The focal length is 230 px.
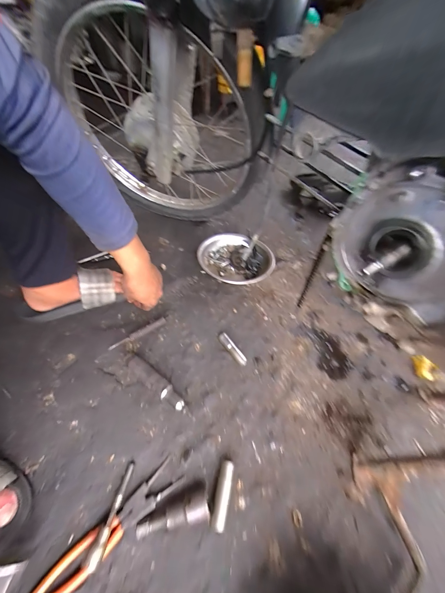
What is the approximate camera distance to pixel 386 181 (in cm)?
21.0

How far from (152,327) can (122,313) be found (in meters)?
0.106

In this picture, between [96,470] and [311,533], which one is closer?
[311,533]

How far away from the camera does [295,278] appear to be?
0.627 metres

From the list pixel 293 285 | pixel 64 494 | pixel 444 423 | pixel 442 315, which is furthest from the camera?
pixel 293 285

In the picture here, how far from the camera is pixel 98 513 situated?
339mm

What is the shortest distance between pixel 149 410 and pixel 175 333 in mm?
166

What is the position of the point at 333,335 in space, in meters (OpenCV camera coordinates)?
(0.254, 0.089, 0.521)

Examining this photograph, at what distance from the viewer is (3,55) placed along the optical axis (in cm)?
18.9

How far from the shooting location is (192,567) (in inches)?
12.08

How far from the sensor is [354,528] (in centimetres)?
32.5

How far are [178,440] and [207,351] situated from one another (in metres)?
0.174

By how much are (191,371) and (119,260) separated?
0.257 m

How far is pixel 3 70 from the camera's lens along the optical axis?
190mm

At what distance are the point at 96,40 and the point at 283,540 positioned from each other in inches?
34.81

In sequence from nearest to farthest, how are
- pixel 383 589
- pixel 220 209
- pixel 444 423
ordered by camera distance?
pixel 383 589
pixel 444 423
pixel 220 209

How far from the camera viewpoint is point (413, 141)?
0.491 feet

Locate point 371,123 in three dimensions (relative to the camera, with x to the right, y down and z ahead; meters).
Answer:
(0.107, -0.125, 0.164)

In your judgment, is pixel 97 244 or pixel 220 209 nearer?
pixel 97 244

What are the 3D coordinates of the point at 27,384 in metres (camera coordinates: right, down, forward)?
(-0.392, 0.177, 0.457)

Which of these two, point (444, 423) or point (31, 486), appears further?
point (444, 423)

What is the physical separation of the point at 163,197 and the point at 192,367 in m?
0.579

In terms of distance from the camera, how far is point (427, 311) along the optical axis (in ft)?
0.742
